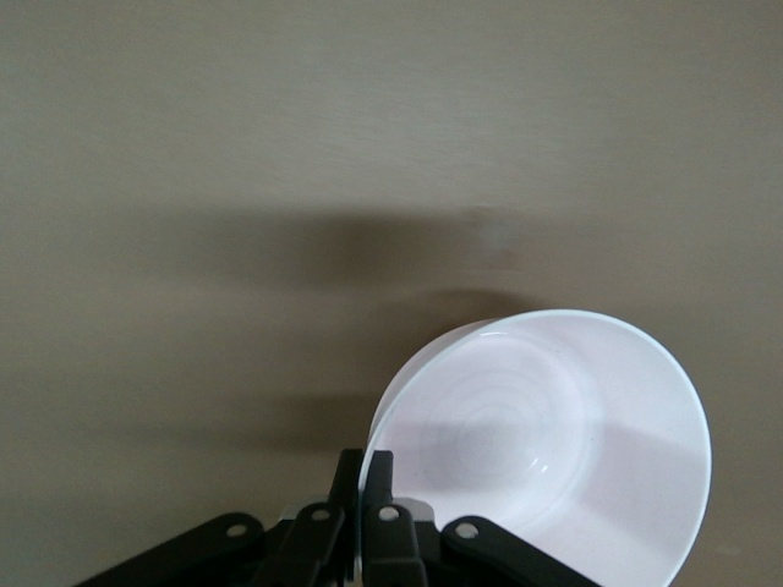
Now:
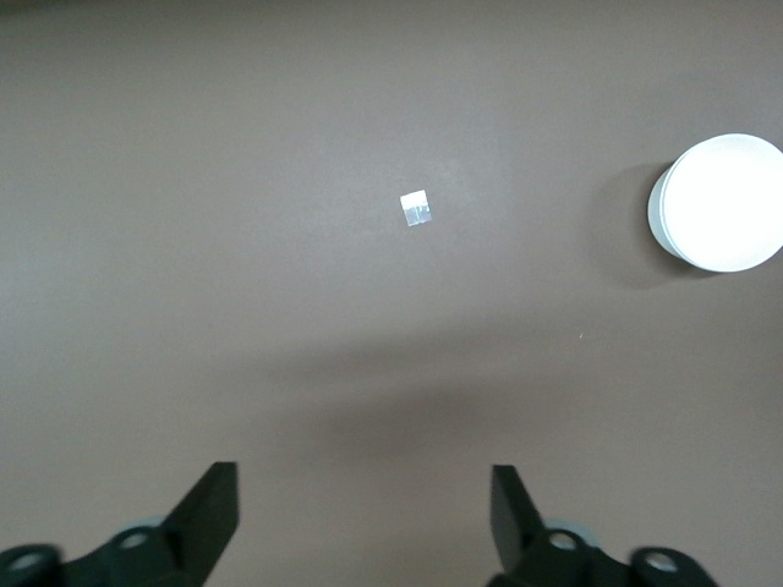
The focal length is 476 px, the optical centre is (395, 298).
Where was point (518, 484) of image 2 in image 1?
on the gripper
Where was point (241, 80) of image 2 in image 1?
out of view
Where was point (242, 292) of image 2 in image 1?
[69, 352]
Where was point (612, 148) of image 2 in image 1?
out of view
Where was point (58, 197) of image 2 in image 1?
out of view
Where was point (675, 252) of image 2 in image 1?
out of view
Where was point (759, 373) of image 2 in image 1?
out of view
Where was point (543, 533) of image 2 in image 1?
on the gripper
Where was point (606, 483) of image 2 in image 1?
out of view
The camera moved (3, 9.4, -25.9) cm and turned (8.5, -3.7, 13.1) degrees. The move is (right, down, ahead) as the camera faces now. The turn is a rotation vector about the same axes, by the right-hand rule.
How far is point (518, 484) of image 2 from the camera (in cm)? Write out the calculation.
Same point in image 1: it moves with the camera, so can't triangulate
Estimated depth ≈ 13.6 cm
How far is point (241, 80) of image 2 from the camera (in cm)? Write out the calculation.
Same point in image 1: out of view, so can't triangulate
Estimated depth ≈ 45.4 cm
